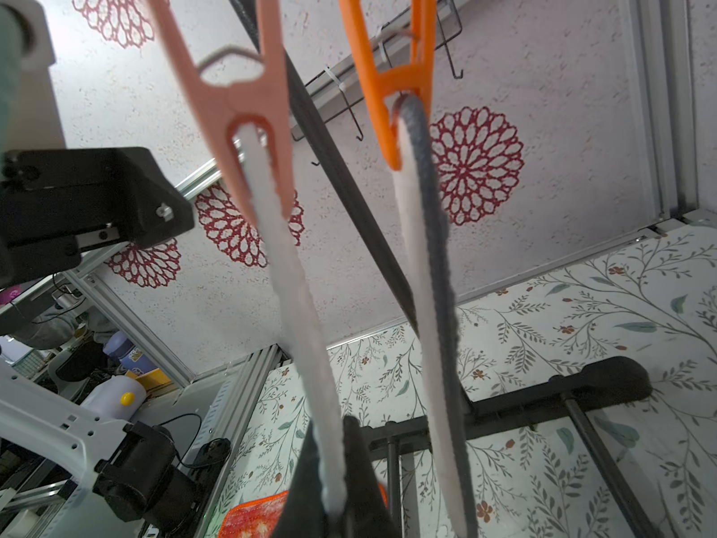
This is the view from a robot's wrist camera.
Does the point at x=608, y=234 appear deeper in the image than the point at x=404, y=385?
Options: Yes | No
Yes
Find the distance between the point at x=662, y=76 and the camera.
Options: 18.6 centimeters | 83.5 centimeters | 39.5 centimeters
39.5 centimeters
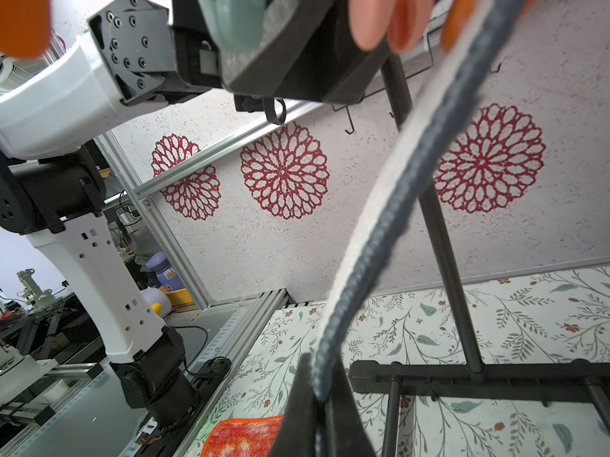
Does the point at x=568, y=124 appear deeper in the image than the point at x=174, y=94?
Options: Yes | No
Yes
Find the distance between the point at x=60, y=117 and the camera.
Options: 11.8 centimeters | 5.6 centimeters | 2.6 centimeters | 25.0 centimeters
25.0 centimeters
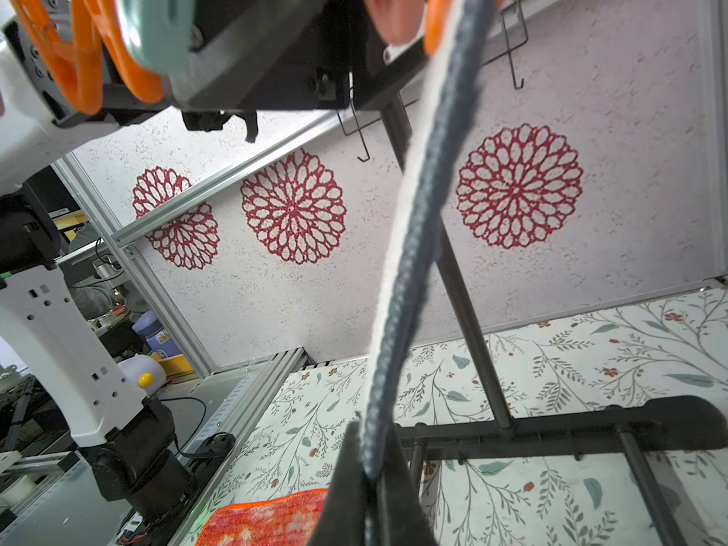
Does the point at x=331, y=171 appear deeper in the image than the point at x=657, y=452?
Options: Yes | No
Yes
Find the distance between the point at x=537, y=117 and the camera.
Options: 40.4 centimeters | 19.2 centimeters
40.4 centimeters
